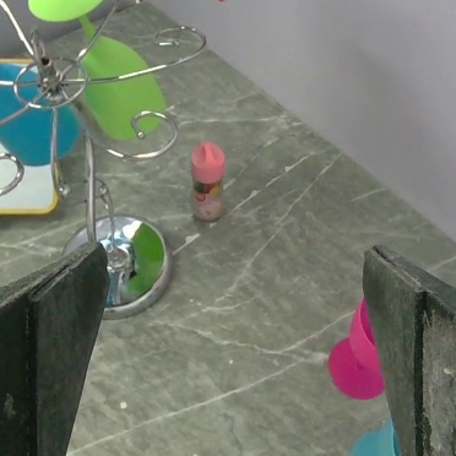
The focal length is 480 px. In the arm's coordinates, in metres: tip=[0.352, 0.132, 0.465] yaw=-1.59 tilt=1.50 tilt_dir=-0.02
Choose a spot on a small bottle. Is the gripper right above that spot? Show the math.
Small bottle: at (209, 158)
Going straight down, the gripper lands at: (222, 454)
Error right in the picture ≈ -0.032 m
Error up in the picture ≈ 0.305 m
Picture right, in the arm's axes = (cos(yaw), sin(yaw)) = (cos(-1.59), sin(-1.59)) = (-0.019, -1.000)
Picture up, in the arm's axes = (-sin(yaw), cos(yaw)) = (1.000, -0.019)
Move = error right · picture right + error up · picture up = -0.032 · (-0.019, -1.000) + 0.305 · (1.000, -0.019) = (0.306, 0.026) m
Target = tip + move = (0.352, 0.132) + (0.306, 0.026) = (0.658, 0.158) m
Length of the move = √(0.306² + 0.026²) = 0.307 m
Lined up (within 0.02 m)? 0.307 ≥ 0.02, so no
